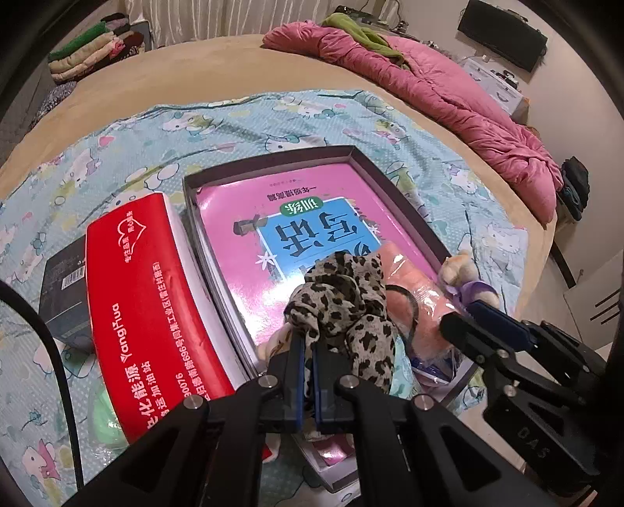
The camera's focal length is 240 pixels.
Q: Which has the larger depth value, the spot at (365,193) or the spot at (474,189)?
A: The spot at (474,189) is farther.
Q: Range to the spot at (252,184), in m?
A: Maybe 0.255 m.
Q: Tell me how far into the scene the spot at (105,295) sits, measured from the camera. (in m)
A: Close to 0.099 m.
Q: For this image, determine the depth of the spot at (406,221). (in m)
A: Looks like 0.271 m.
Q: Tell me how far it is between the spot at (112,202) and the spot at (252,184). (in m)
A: About 0.197 m apart.
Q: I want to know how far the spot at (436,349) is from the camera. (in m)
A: 0.150 m or so.
